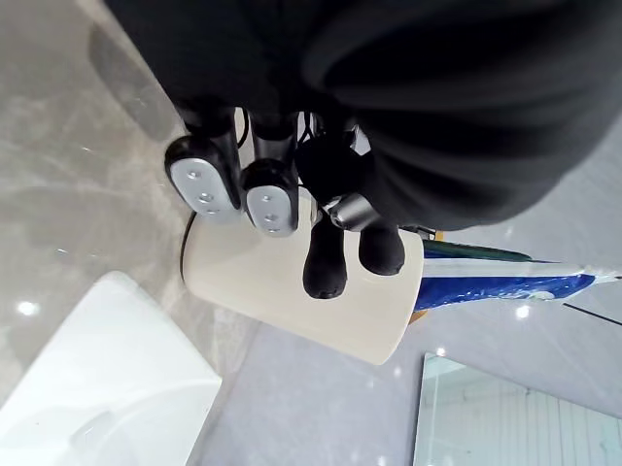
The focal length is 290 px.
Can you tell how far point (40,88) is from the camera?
8 cm.
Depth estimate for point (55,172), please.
9 cm.
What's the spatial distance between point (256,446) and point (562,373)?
55 cm.
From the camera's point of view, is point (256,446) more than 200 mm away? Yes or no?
Yes.
